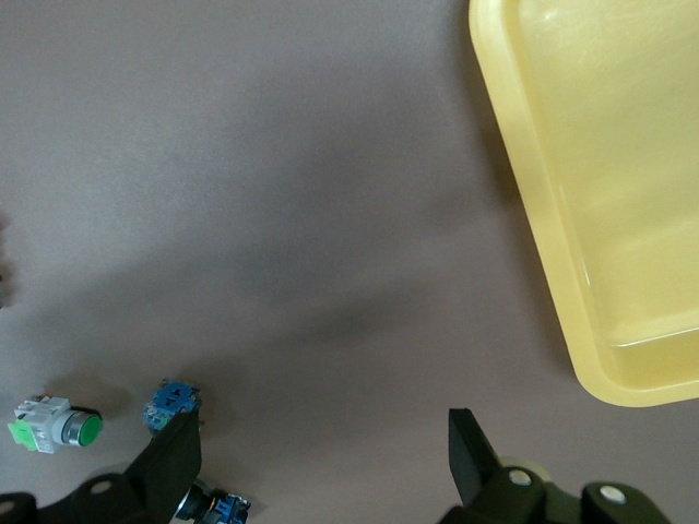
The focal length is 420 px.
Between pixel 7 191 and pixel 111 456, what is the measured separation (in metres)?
0.267

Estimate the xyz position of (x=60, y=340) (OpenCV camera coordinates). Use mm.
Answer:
(-239, 63, 343)

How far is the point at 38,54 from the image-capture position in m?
0.239

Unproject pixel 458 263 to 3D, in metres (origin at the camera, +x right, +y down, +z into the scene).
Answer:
(0.065, 0.000, 0.258)

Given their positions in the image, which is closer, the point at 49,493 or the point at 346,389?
the point at 346,389

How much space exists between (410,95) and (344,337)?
16.4 cm

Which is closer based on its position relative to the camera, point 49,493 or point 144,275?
point 144,275

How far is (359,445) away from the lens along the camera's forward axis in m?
0.345

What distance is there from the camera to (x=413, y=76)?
215mm

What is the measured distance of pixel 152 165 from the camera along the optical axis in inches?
10.22

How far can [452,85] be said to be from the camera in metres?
0.214

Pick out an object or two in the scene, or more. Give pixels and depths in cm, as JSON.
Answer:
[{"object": "green button", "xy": [55, 427], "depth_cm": 35.7}, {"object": "blue-based switch", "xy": [173, 403], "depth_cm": 32.6}]

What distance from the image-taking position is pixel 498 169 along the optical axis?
0.753 feet

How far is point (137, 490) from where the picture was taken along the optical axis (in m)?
0.110

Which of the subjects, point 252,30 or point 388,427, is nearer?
point 252,30

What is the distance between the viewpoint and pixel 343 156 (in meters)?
0.240

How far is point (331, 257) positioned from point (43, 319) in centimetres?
24.8

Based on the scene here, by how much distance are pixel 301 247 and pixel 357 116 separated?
8.8 centimetres
